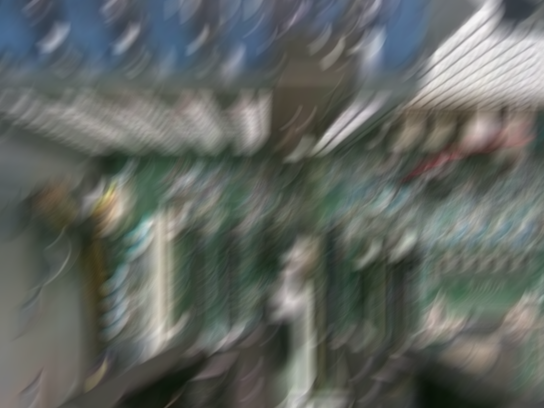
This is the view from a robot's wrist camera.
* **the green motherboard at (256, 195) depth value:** 207 millimetres
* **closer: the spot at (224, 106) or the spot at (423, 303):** The spot at (224, 106)
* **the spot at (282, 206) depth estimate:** 207 millimetres
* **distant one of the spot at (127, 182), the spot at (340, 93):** The spot at (127, 182)
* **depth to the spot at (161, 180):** 206 millimetres
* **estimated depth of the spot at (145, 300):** 204 millimetres
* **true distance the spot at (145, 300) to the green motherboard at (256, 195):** 93 millimetres
